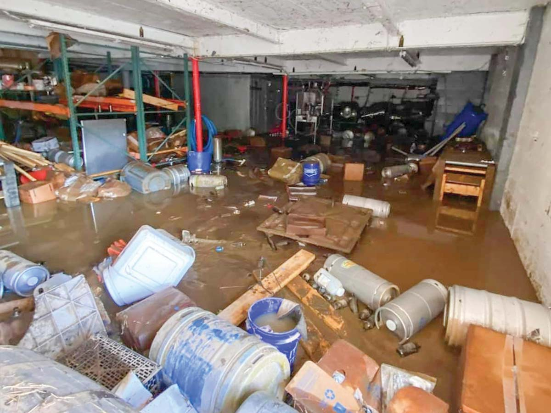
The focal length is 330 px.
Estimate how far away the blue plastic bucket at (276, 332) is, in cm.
171.7
